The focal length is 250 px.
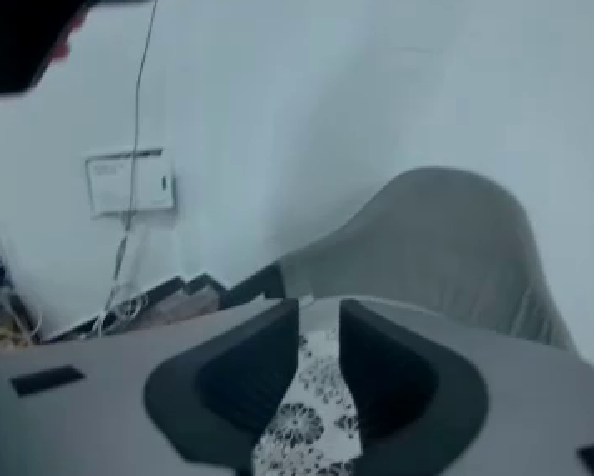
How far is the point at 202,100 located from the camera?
692 mm

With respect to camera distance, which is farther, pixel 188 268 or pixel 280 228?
pixel 188 268

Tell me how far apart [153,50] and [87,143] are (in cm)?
39.8

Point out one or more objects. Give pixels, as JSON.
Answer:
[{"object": "cushion", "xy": [300, 435]}]

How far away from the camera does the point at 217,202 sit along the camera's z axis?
814 millimetres

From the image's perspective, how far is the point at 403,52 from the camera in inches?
13.31

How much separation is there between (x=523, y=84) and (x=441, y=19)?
0.175 metres

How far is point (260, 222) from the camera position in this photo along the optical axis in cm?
71.7

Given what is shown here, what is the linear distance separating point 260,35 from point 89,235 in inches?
35.08

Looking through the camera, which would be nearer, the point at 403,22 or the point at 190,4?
the point at 403,22

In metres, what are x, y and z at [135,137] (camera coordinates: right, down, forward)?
(-0.585, -0.332, 0.765)

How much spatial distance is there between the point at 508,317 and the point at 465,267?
0.117 metres

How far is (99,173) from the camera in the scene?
711 mm

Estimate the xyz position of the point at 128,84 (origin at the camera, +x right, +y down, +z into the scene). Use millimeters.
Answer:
(-595, -495, 669)

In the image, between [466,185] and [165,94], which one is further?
[165,94]

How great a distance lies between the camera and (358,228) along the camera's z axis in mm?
457

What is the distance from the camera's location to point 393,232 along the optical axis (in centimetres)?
42.9

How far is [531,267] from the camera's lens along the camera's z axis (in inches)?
12.86
